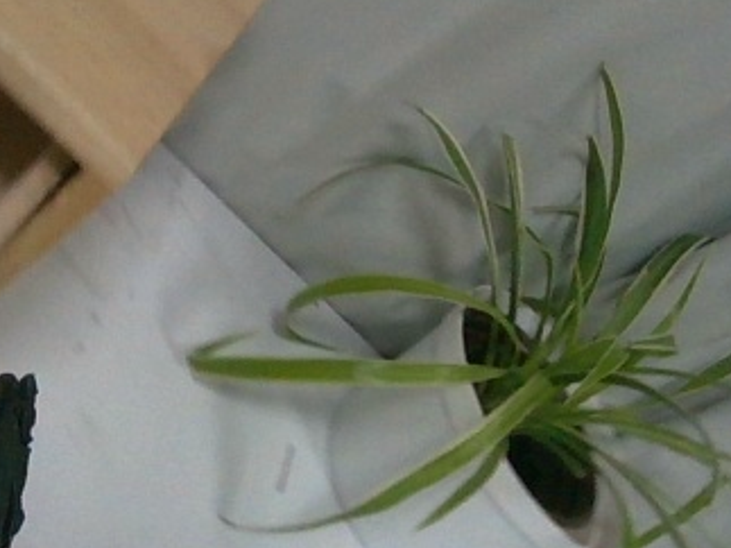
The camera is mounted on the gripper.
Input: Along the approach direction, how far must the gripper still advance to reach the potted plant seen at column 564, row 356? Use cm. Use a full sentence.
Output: The approach depth from the fingertips to the potted plant seen at column 564, row 356 is about 31.0 centimeters.
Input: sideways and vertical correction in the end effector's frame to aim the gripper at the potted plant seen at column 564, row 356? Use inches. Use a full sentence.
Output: The gripper should go 5.7 inches to the right and 10.5 inches down.
